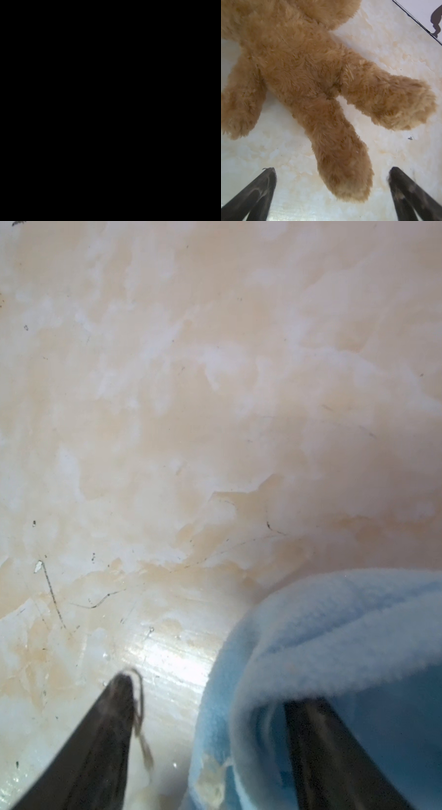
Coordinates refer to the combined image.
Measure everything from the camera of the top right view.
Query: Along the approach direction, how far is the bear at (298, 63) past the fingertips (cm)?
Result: 6.9
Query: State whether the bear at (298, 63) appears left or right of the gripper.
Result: left
